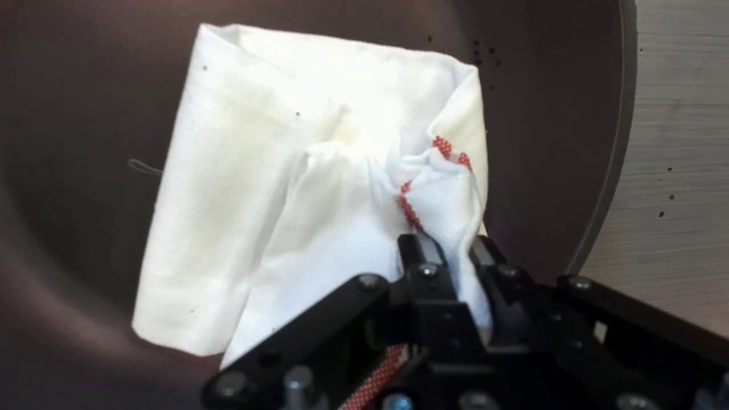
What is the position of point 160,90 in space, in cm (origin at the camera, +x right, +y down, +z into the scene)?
(-9.1, -5.1, 18.6)

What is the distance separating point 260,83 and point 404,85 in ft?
0.194

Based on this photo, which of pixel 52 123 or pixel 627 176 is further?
pixel 627 176

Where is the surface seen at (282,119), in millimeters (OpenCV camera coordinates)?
(-34, -36, 173)

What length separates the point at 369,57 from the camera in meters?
0.175

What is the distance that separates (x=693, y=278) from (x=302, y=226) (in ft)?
0.951

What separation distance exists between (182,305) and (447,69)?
151 mm

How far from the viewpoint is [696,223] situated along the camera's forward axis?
0.283 meters

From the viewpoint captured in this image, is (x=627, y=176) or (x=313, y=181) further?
(x=627, y=176)

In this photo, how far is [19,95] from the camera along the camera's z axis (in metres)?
0.172

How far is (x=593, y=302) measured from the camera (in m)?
0.113

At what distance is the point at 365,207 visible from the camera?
0.165 metres

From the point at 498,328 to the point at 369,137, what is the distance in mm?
93

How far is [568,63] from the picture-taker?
187 millimetres

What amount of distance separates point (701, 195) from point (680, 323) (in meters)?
0.227

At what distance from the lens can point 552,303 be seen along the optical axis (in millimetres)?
105

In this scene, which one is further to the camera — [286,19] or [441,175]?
[286,19]

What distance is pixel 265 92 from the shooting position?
0.557ft

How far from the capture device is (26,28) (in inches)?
6.61

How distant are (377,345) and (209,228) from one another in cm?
9.3

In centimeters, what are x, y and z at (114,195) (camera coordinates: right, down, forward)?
(-11.4, -0.5, 19.1)

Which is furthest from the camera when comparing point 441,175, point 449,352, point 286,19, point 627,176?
point 627,176

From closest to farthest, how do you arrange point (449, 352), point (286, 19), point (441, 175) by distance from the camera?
point (449, 352), point (441, 175), point (286, 19)
